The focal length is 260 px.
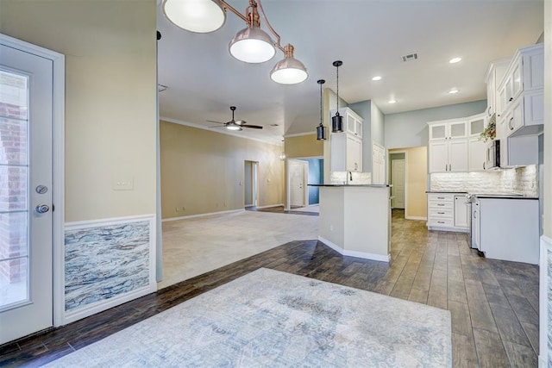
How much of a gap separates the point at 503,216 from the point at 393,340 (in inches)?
125

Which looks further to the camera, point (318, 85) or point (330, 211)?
point (318, 85)

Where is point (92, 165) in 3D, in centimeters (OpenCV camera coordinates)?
(-160, -17, 223)

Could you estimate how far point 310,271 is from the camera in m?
3.26

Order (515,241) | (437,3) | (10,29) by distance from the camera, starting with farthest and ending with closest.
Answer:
(515,241) > (437,3) > (10,29)

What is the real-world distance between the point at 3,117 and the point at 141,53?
127 centimetres

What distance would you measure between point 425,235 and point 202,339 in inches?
200

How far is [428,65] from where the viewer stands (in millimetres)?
4344

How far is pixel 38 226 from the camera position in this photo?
6.37 ft

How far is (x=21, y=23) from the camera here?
1.84 meters

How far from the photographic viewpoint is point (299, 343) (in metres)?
1.80

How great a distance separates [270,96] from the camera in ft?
19.2

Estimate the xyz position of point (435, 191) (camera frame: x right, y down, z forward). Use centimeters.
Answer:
(377, 18, 601)

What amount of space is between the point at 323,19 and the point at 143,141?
2550mm

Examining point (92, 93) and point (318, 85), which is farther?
point (318, 85)

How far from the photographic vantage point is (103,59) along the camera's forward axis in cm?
229

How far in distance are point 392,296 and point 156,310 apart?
2236mm

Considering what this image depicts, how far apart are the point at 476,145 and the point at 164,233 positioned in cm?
730

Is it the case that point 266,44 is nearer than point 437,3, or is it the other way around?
point 266,44

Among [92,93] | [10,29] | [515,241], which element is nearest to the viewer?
[10,29]

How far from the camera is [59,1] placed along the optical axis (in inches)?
79.0

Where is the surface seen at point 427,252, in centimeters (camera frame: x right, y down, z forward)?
(241, 110, 406)

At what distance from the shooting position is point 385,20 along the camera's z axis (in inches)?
123
